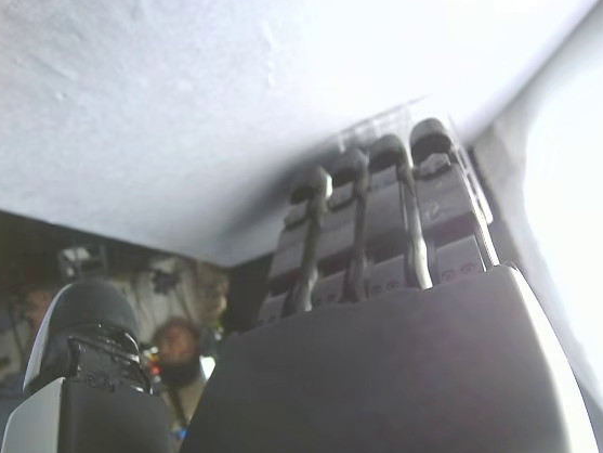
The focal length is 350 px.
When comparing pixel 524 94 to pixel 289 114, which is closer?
pixel 289 114

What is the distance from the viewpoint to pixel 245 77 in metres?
0.285

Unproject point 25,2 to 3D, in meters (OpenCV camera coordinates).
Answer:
(-0.130, -0.105, 0.173)

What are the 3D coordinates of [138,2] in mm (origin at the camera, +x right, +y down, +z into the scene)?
(-87, -118, 197)

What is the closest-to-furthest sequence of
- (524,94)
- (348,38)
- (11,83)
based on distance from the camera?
(11,83)
(348,38)
(524,94)

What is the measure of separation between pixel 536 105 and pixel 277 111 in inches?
16.53

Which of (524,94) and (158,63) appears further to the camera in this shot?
(524,94)

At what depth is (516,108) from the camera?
569 millimetres

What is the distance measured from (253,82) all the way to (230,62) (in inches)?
1.31

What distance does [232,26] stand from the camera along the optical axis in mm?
235

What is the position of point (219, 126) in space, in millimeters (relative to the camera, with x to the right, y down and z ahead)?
(-75, -91, 334)

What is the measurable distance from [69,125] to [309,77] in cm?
18.9

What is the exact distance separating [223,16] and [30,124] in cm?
14.7

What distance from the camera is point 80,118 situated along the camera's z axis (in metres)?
0.259

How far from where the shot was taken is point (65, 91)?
23.1 centimetres

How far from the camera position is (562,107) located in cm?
49.0

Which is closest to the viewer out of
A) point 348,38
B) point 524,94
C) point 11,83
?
point 11,83

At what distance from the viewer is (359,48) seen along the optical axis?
0.304m

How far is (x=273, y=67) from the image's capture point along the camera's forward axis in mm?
288

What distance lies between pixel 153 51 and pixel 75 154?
0.393 feet

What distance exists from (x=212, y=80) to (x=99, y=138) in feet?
0.329

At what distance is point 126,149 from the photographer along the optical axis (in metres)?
0.311

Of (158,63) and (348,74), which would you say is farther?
(348,74)
